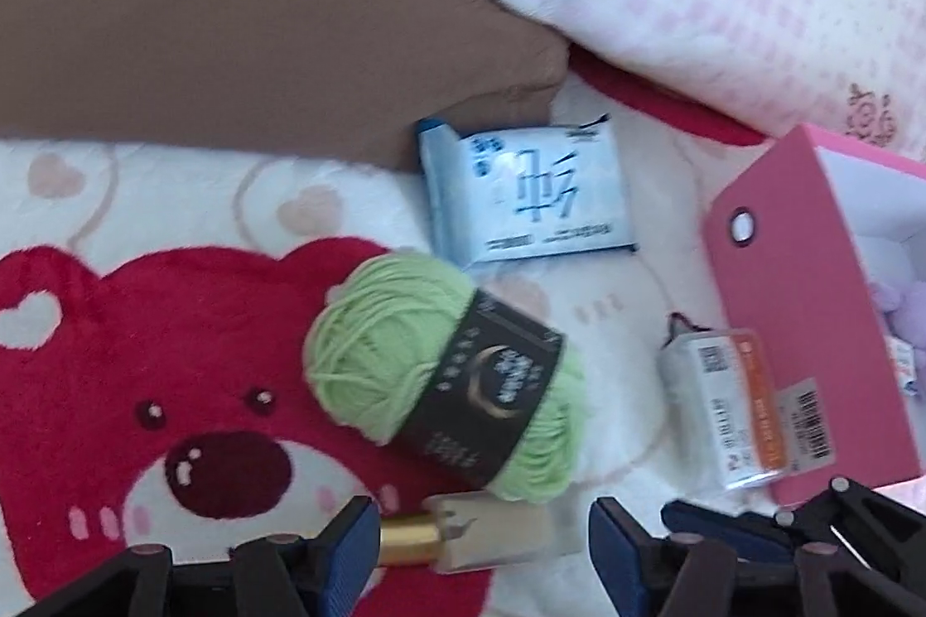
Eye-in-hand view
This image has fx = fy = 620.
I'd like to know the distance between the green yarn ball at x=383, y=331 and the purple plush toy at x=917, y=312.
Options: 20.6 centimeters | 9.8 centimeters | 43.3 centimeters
43.3 centimeters
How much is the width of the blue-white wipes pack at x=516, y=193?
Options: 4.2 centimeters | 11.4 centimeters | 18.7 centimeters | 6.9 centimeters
6.9 centimeters
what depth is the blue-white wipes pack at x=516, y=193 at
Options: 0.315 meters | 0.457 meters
0.315 meters
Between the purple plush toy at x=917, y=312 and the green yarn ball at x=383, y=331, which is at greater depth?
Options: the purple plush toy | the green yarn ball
the purple plush toy
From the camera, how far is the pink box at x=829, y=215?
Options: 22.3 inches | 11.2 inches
11.2 inches
